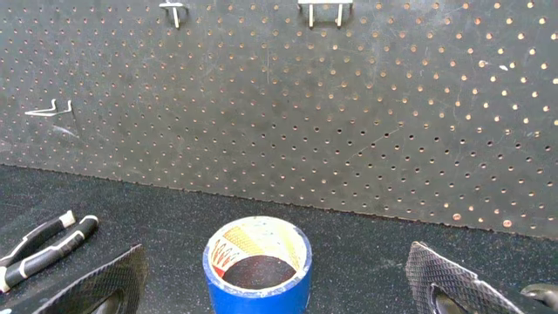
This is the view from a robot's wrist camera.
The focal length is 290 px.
If you start at the tape roll and move toward the blue tape in the picture, do you go down or up? -> down
Seen from the camera, does the pegboard seen at (380, 116) have to move closer or farther to get over to the blue tape? -> closer
To line up with the pegboard seen at (380, 116), does the gripper go right or left? -> right
For the tape roll to end up at the pegboard seen at (380, 116), does it shift right or left? -> right
Which way does the tape roll have to go in the picture to reach the pegboard seen at (380, 116)? Up or down? -> up
